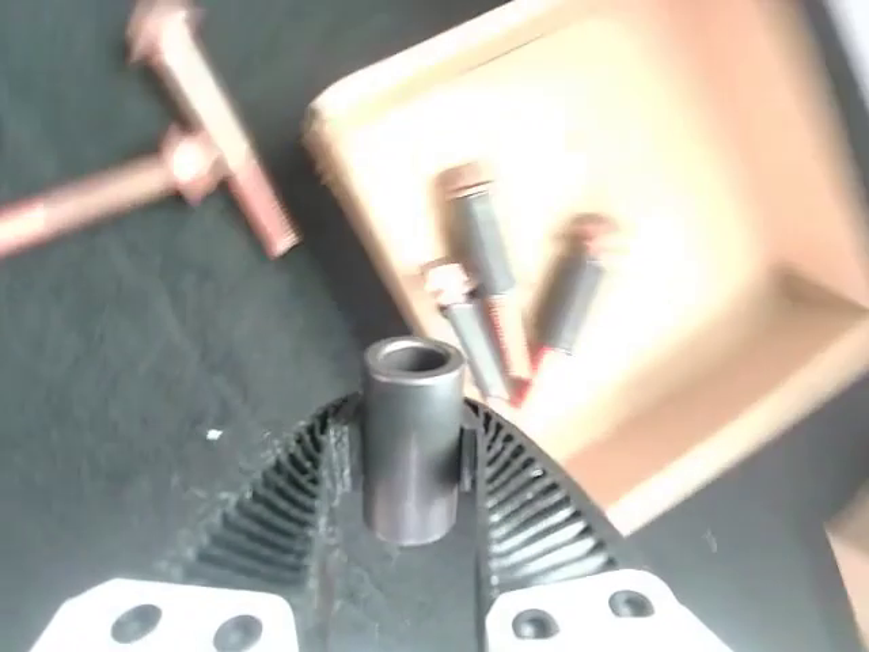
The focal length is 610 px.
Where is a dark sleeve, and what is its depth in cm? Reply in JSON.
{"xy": [412, 435], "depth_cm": 11.4}
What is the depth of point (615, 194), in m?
0.246
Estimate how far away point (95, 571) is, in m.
0.205
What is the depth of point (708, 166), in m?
0.256
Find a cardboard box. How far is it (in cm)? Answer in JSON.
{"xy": [638, 151], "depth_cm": 24.6}
